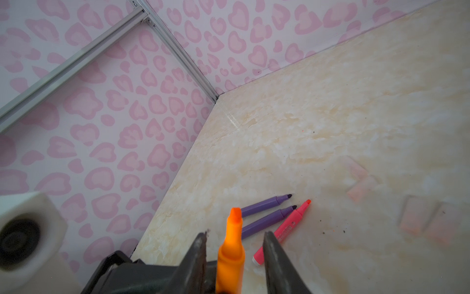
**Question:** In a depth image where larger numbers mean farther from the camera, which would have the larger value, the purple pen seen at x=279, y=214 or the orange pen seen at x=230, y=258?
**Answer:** the purple pen

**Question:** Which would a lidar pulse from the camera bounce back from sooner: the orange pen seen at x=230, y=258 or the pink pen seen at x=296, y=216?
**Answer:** the orange pen

